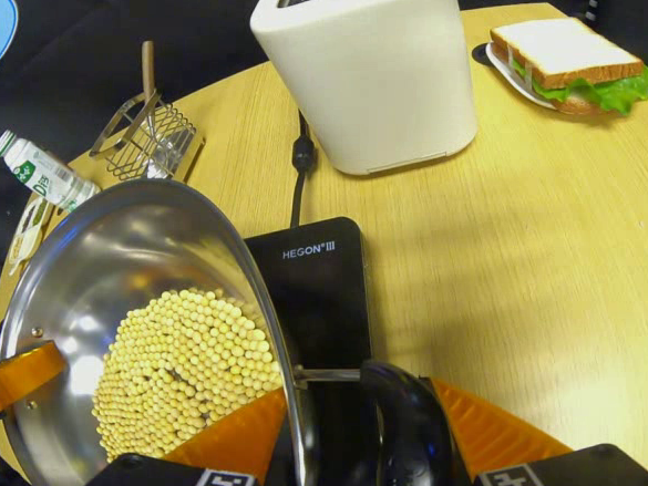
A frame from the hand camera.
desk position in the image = column 593, row 266
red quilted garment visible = 0.
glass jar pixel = No glass jar in view.
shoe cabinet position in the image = Shoe cabinet not found.
